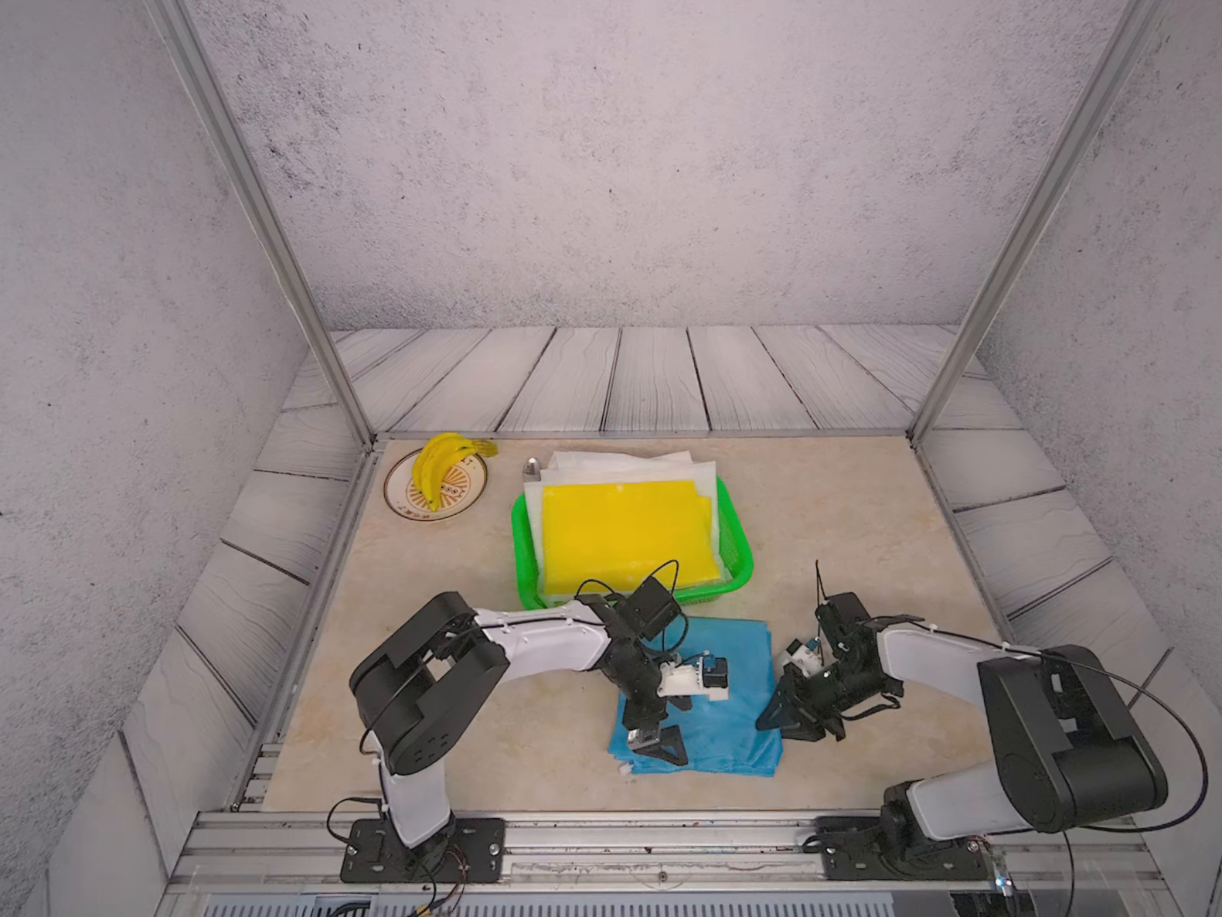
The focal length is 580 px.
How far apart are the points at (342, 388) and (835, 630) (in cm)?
98.3
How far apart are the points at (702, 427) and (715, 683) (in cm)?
64.3
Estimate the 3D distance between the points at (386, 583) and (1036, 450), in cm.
110.2
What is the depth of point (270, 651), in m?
0.932
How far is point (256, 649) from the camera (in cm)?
89.1
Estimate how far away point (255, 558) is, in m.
0.890
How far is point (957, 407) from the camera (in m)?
1.154
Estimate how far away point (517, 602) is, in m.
0.893
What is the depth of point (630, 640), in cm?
68.2
